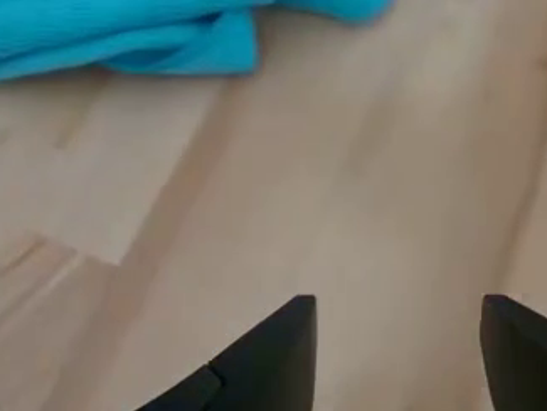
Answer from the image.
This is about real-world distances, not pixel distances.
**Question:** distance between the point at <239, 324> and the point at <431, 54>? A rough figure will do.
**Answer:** About 0.14 meters apart.

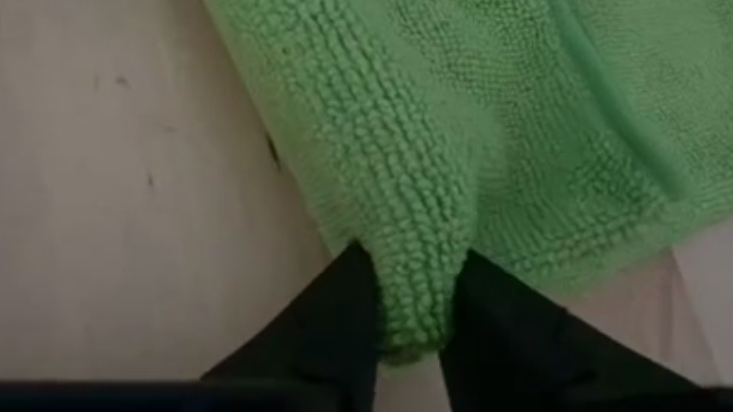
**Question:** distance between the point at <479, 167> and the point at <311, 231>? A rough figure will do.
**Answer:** About 0.04 meters apart.

